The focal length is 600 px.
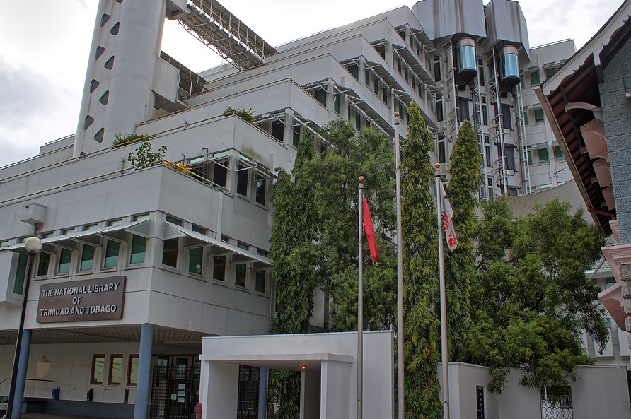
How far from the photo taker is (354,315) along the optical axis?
956 inches

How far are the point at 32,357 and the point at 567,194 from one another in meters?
32.2

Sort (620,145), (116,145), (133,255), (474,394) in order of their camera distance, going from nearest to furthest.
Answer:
1. (620,145)
2. (474,394)
3. (133,255)
4. (116,145)

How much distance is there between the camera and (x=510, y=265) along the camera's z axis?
26.1 m

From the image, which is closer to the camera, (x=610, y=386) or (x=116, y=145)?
(x=610, y=386)

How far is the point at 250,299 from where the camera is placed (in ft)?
97.3

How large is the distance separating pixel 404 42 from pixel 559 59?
18556 mm

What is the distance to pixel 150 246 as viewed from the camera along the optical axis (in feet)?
80.2

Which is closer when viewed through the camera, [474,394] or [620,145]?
[620,145]

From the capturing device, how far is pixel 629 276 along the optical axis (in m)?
11.2

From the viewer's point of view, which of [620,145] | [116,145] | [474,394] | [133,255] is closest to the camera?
[620,145]

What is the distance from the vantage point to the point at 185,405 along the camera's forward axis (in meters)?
32.5

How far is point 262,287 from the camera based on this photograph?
3097cm

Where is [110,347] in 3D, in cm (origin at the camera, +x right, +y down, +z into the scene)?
(-1112, 752, 3220)

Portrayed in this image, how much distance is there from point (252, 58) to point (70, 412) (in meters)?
30.0

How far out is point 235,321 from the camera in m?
28.3

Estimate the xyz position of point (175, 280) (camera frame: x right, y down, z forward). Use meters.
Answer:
(-5.91, 2.99, 25.18)

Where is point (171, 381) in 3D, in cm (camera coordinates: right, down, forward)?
(-815, 976, 3363)

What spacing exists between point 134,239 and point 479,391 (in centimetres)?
1508

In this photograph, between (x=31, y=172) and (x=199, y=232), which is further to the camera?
(x=31, y=172)

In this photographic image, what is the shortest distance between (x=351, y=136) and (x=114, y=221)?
1181cm

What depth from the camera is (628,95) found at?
38.7ft

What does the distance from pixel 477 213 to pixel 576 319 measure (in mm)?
13078
